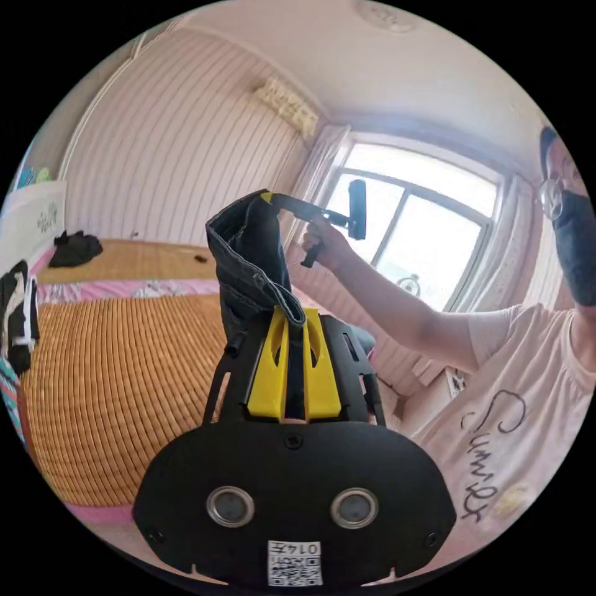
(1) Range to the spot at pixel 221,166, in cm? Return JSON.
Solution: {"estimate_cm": 151.6}
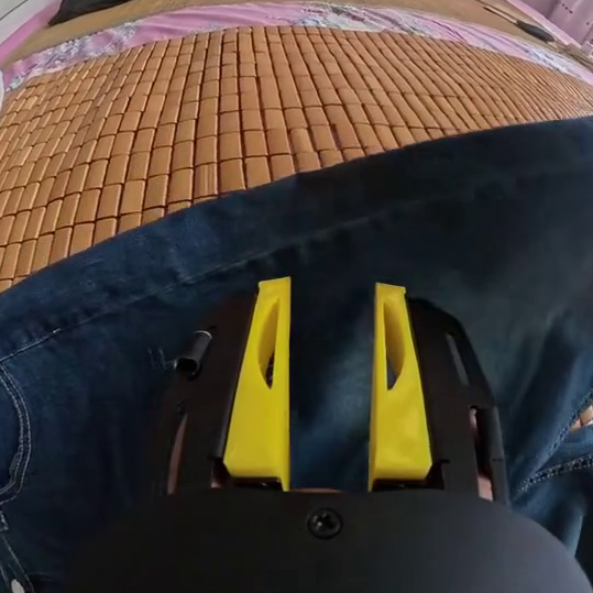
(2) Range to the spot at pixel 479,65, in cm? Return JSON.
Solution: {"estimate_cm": 44.8}
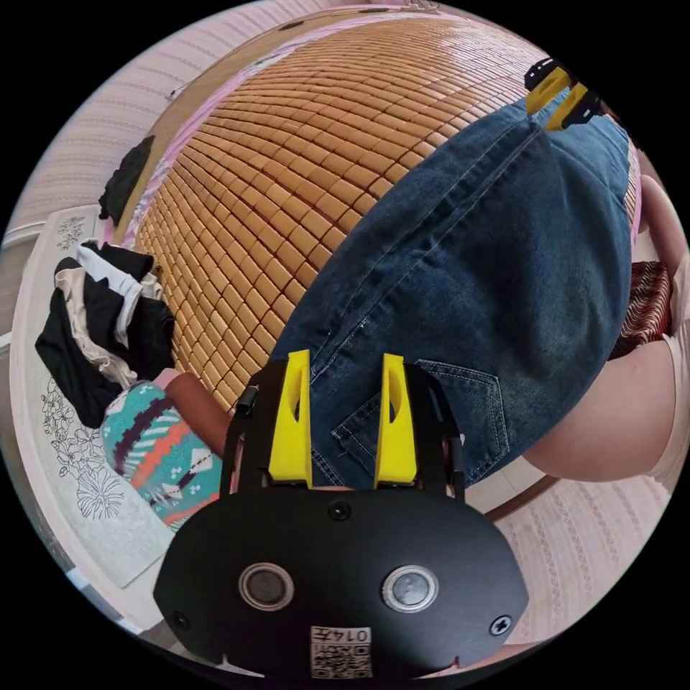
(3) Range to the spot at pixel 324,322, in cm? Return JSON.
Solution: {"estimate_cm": 18.5}
